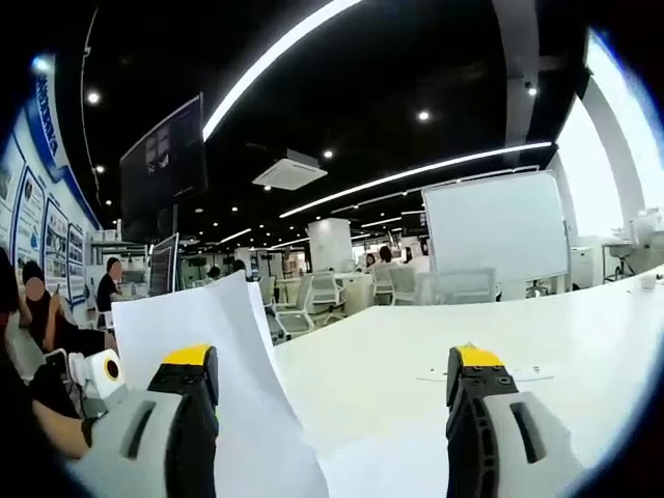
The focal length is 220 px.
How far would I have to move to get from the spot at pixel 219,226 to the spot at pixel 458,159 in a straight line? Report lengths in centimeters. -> 582.7 cm
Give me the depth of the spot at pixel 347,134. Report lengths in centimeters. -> Its depth is about 288.5 cm.
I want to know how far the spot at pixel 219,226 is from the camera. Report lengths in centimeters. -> 530.2 cm from the camera.
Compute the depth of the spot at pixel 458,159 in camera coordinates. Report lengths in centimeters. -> Maybe 332.2 cm.
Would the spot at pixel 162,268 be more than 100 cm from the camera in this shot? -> Nope
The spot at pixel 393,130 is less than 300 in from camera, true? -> Yep
